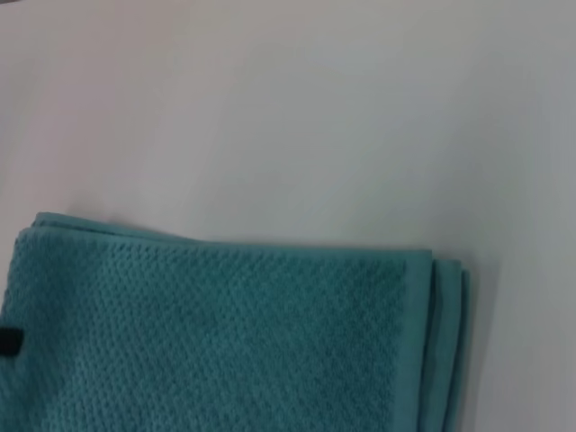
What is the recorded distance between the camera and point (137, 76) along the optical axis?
1.337 feet

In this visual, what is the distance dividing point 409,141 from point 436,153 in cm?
1.7

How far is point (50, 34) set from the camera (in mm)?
445

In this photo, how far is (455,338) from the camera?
29.4cm

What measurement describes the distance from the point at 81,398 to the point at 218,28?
0.870 ft

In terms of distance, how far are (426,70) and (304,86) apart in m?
0.075

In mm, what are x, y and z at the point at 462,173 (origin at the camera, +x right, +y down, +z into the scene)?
(107, -22, 319)

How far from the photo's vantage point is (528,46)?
0.320m

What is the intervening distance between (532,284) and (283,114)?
0.177 metres

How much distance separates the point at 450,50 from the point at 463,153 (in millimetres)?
64

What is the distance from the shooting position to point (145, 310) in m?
0.361

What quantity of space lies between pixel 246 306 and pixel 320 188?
85 mm

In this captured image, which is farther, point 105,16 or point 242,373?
point 105,16

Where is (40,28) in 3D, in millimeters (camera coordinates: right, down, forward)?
(-186, -146, 451)

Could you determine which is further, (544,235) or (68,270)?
(68,270)

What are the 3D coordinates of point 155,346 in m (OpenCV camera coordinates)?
(-0.074, 0.086, 0.354)

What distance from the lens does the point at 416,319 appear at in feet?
0.973

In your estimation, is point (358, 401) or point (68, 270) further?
point (68, 270)

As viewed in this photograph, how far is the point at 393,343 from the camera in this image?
11.74 inches

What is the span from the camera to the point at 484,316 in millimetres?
300

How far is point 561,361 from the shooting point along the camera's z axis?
285 mm
